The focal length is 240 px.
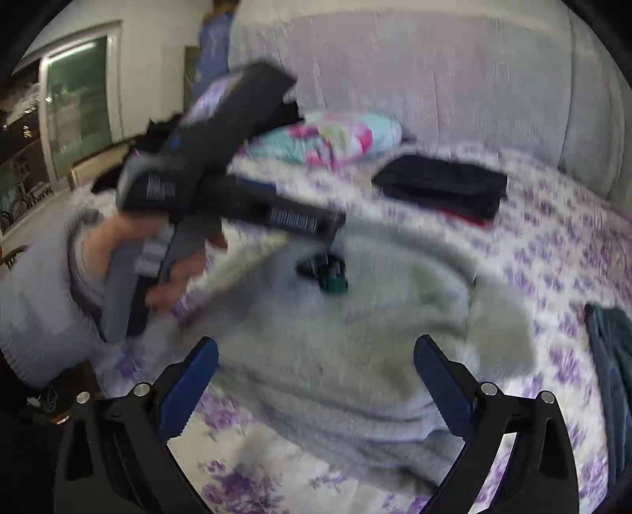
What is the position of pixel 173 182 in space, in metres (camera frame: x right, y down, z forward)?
(-0.070, -0.043, 0.099)

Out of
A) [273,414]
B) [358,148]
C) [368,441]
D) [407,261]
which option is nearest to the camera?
[368,441]

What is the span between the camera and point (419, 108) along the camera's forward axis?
2.163 ft

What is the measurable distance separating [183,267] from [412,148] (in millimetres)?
797

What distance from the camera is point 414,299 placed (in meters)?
0.154

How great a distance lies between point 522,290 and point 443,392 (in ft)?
1.004

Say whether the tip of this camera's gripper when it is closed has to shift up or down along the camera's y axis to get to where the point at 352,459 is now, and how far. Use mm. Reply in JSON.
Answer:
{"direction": "down", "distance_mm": 84}

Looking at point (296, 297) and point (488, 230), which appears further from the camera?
point (488, 230)

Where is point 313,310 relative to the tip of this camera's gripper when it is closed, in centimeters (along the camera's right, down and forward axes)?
(-0.4, -0.8, 4.2)

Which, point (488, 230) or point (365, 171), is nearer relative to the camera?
point (488, 230)

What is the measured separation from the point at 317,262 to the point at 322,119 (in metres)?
0.652

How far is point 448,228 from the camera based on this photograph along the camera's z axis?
0.376 metres

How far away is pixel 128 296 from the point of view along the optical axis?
12.9cm

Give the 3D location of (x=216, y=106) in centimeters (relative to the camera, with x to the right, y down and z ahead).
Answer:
(-5.4, -8.7, 10.0)

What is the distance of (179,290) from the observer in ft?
0.518

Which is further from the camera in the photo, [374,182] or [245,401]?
[374,182]

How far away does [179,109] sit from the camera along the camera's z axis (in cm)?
130.7

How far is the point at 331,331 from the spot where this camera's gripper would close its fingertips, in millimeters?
30

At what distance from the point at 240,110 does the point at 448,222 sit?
40.5cm

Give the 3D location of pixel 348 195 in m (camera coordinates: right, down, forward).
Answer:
(0.061, -0.144, 0.457)

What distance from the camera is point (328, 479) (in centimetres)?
11.2

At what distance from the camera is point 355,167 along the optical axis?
0.589 metres

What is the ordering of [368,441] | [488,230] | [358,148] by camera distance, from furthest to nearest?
[358,148] → [488,230] → [368,441]

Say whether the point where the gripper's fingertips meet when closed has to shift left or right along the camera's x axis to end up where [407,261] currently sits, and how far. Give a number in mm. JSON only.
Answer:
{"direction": "right", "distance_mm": 66}

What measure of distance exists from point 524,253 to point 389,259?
1.185ft

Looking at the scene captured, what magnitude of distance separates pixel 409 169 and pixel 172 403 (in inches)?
19.78

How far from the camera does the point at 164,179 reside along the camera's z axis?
9.4 centimetres
